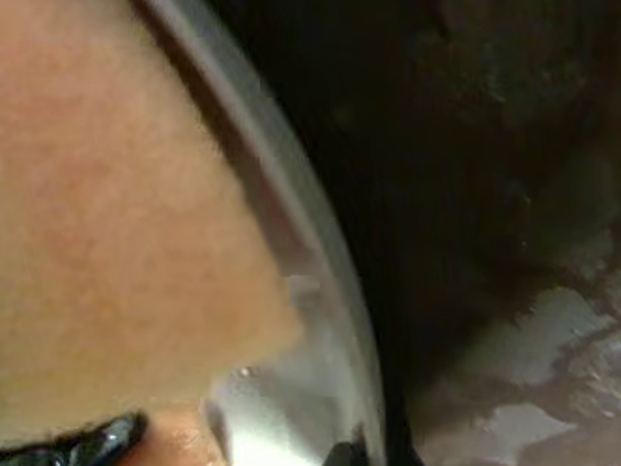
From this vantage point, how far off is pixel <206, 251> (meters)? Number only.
0.087
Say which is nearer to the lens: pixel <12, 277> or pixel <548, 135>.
pixel <548, 135>
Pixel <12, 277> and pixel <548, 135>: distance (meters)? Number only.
0.074
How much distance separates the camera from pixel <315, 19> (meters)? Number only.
0.075
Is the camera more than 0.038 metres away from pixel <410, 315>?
yes
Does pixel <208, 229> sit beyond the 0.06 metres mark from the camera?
yes
